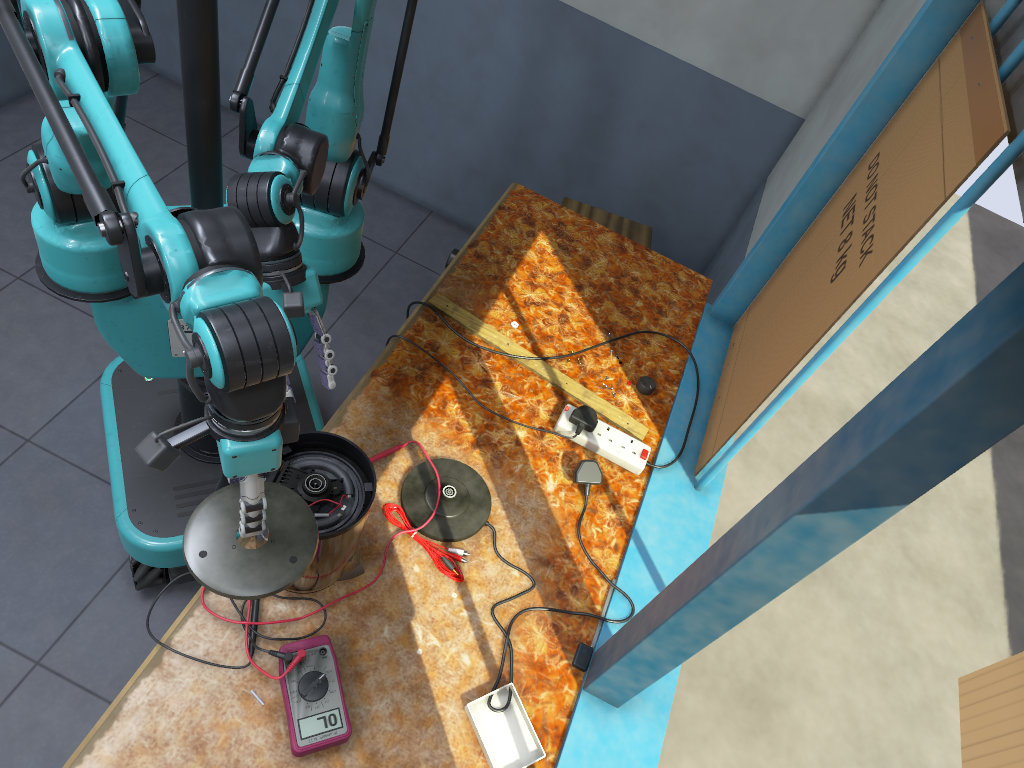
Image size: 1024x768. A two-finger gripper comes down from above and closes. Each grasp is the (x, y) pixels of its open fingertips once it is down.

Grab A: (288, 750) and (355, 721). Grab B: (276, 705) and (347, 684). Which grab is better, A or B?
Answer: B

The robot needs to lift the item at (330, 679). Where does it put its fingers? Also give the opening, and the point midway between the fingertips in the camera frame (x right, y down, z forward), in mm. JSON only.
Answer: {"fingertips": [[276, 705], [347, 684]], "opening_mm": 90, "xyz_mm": [-256, 399, 935]}

